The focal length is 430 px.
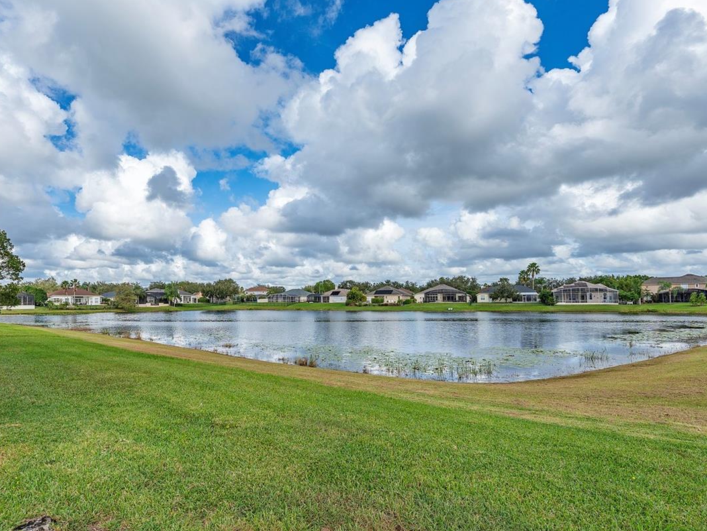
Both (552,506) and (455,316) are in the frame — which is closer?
(552,506)

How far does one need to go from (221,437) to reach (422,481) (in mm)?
2600

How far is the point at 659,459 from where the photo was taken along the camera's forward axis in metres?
5.69

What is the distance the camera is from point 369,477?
4.37 metres

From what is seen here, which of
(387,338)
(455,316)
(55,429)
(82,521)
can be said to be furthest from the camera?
(455,316)

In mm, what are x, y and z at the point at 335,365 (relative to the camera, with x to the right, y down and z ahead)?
(-1117, 5315, 22062)

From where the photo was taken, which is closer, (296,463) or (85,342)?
(296,463)

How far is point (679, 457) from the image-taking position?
19.2 feet

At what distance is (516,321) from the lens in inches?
2302

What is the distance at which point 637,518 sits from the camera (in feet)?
12.7

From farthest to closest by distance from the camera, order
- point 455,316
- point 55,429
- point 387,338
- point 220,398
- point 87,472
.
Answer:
1. point 455,316
2. point 387,338
3. point 220,398
4. point 55,429
5. point 87,472

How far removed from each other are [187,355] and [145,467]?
17047 millimetres

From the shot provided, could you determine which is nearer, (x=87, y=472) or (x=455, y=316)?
(x=87, y=472)

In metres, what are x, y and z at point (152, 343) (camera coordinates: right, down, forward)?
(-14.01, 5.46, 27.62)

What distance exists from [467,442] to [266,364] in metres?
13.6

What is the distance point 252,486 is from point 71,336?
81.8 feet

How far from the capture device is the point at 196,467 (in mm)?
4271

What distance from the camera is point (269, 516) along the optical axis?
3.40 metres

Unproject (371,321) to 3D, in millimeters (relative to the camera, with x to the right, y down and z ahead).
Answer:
(1916, 7980, 59443)

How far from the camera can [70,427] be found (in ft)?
17.4

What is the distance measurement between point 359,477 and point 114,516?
2323 mm

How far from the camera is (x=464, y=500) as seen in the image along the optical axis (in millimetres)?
3963

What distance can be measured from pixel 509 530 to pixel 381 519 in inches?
39.5
